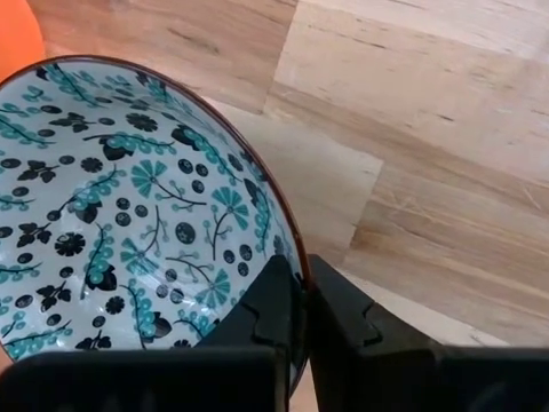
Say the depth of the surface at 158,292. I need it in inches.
5.8

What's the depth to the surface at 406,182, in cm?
13.5

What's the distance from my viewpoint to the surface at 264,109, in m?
0.146

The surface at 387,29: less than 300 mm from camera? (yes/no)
Yes

